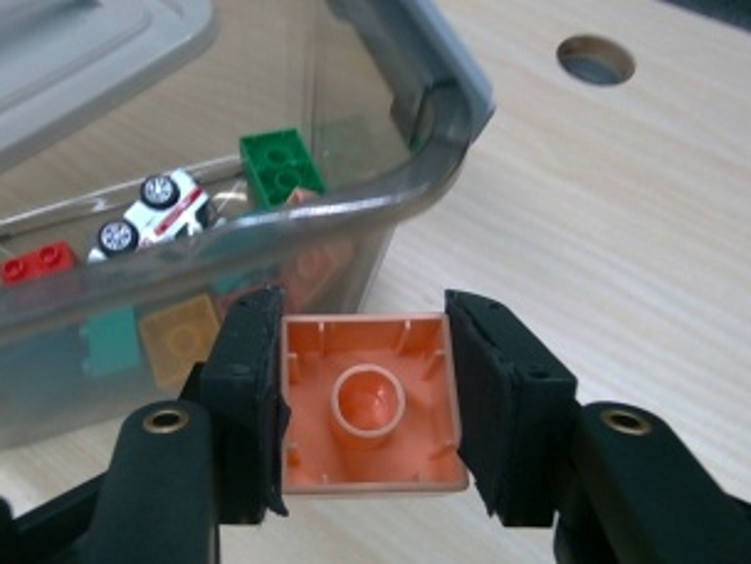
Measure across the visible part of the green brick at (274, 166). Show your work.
Actual span ≈ 3.5 cm
Endpoints: (245, 176), (310, 154)
Span in pixels = √((310 - 245)² + (176 - 154)²) = 69 px
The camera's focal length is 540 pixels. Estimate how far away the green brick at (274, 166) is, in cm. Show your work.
Depth = focal length · actual span / span in pixels = 540 · 3.5 / 69 = 27.4 cm
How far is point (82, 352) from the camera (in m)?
0.165
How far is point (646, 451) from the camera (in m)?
0.062
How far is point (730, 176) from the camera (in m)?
0.300
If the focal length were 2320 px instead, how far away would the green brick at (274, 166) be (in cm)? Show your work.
Depth = focal length · actual span / span in pixels = 2320 · 3.5 / 69 = 117.7 cm
